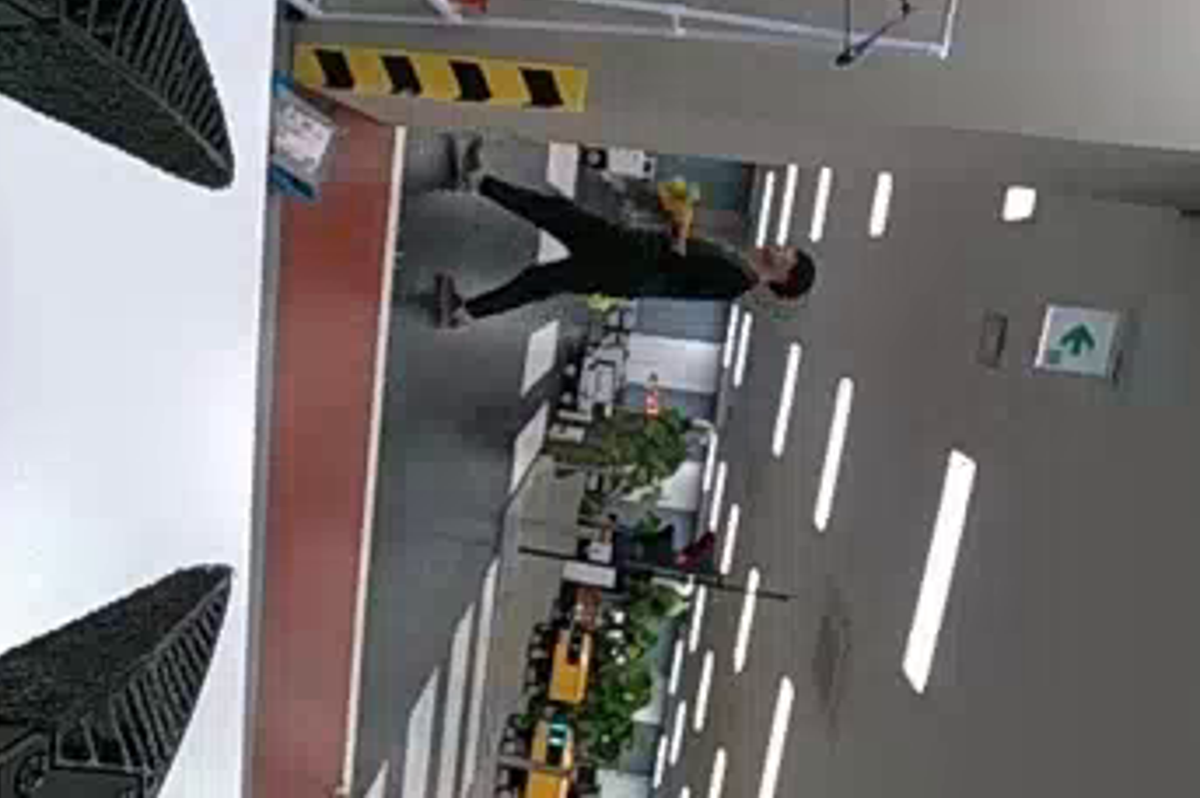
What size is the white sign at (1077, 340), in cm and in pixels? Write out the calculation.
Actual size ~ 23.8 cm
Edges: (1043, 335), (1115, 346)
Size in pixels = sqrt((1115 - 1043)**2 + (346 - 335)**2) = 73 px
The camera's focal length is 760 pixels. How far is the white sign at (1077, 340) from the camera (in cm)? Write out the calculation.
Distance from the camera = focal length * actual size / size in pixels = 760 * 23.8 / 73 = 247.8 cm
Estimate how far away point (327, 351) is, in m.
2.668
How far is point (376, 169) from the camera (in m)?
2.804
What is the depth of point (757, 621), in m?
7.954
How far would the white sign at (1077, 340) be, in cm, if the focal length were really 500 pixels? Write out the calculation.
Distance from the camera = focal length * actual size / size in pixels = 500 * 23.8 / 73 = 163.0 cm
